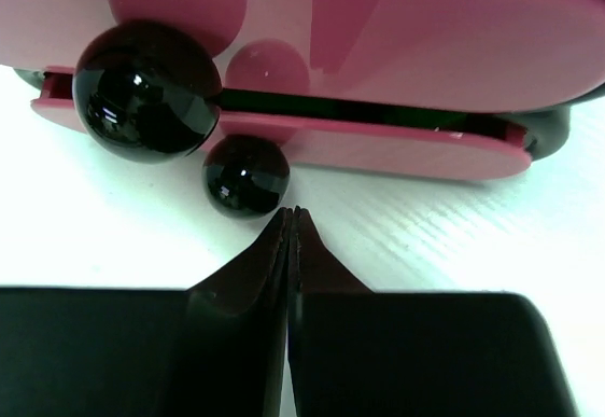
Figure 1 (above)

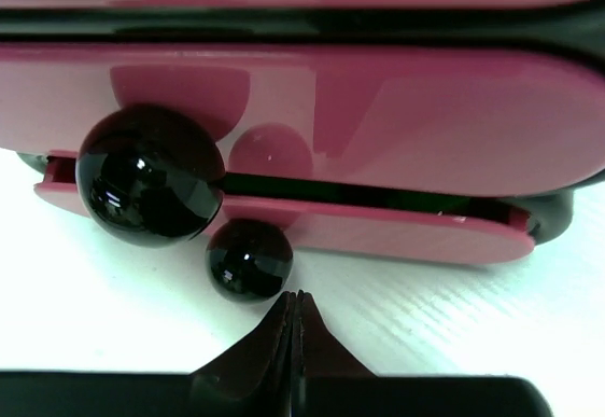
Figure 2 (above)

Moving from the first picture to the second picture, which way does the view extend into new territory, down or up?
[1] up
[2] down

1

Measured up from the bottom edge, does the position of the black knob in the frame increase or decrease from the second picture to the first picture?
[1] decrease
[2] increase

2

